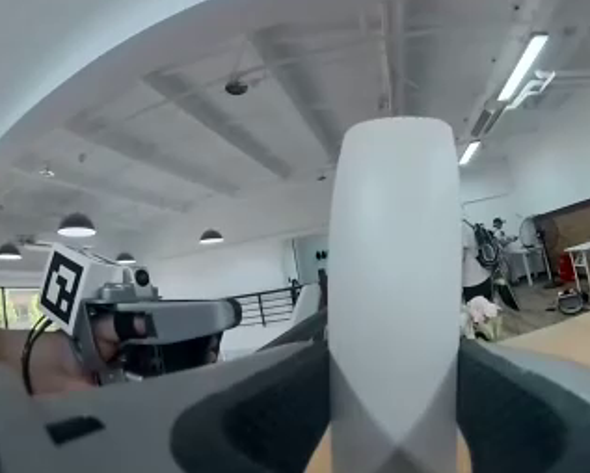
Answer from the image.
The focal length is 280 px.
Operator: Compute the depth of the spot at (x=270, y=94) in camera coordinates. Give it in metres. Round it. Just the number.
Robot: 3.8
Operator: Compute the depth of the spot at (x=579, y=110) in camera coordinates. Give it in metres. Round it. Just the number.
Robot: 2.4
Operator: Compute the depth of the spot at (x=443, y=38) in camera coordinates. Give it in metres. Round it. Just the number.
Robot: 2.3
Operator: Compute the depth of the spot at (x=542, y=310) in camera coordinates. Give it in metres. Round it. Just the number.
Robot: 2.8
